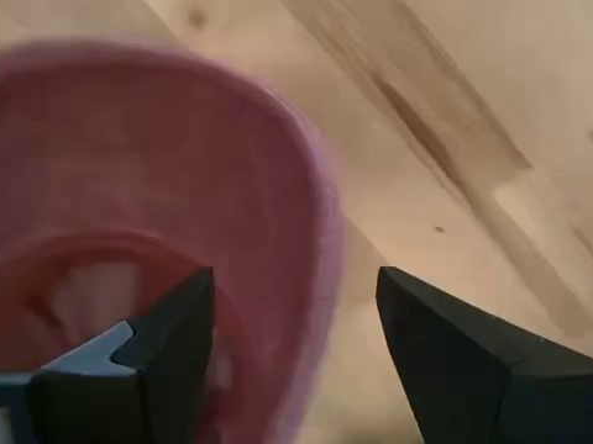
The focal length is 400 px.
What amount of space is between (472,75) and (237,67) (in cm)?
7.3

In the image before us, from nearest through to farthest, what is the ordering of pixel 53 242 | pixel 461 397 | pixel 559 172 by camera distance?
pixel 461 397, pixel 559 172, pixel 53 242

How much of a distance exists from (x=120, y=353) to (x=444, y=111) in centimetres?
11.5

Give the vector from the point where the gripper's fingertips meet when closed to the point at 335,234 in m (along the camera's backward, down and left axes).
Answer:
(-0.046, -0.013, -0.012)

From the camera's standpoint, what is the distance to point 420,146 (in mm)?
136

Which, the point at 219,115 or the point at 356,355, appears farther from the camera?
the point at 356,355

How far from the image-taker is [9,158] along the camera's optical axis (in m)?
0.17

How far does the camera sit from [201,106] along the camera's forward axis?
0.469ft

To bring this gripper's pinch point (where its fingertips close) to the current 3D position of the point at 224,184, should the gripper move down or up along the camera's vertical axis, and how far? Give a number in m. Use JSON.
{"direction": "up", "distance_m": 0.033}

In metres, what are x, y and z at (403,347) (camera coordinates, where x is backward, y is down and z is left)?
(-0.093, 0.028, -0.024)

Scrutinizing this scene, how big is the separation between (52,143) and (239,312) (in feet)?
0.35

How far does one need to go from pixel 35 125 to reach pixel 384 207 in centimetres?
14.4

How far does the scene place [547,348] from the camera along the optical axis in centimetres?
6.7

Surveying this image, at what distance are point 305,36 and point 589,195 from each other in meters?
0.10

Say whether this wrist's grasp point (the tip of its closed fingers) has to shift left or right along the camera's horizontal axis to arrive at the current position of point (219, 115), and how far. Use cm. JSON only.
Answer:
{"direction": "left", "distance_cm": 3.0}

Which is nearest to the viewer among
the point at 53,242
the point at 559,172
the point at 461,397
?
the point at 461,397

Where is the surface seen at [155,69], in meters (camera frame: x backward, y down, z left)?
(-0.139, -0.054, 0.050)

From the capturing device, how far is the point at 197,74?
13.8cm

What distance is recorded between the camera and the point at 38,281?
0.596ft

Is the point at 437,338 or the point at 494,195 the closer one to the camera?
the point at 437,338

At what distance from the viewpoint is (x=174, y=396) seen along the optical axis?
2.73 inches

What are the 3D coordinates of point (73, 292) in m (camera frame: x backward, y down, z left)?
(-0.183, 0.034, 0.106)

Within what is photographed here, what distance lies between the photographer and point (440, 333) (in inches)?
3.08

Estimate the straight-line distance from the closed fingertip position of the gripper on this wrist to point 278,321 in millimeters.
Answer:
72

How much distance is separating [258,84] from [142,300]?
11.2 centimetres

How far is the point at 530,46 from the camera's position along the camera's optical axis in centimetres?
11.8

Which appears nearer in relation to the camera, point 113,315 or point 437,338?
point 437,338
